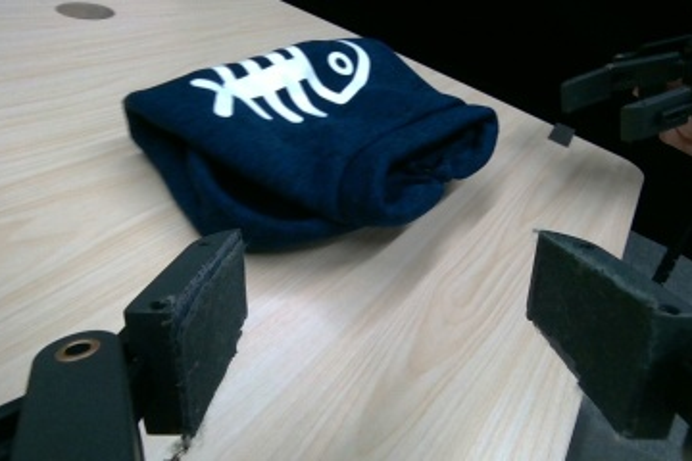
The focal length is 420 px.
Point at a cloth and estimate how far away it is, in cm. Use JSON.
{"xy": [308, 146], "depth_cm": 22.8}
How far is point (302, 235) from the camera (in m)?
0.207
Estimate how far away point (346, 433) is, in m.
0.162
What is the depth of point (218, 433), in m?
0.153
